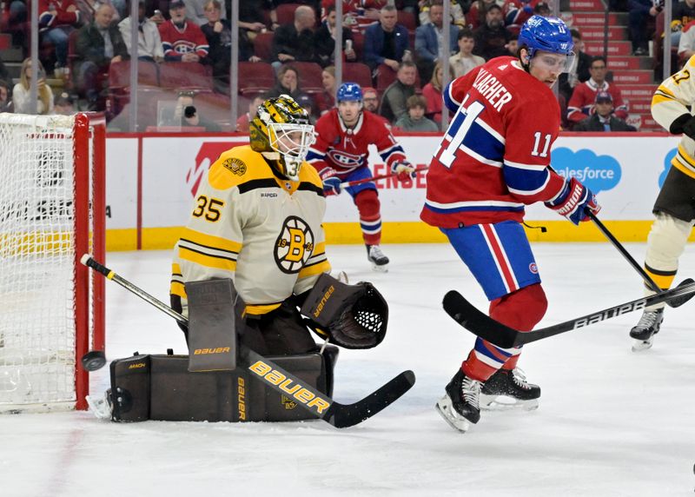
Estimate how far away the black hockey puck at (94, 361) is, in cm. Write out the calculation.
Edge pixels: (81, 361), (106, 361)
Real size ≈ 7.0 cm
Size in pixels = 106 − 81 = 25 px
Focal length ≈ 2290 px
Depth = focal length × real size ÷ size in pixels = 2290 × 7.0 ÷ 25 = 641.2 cm
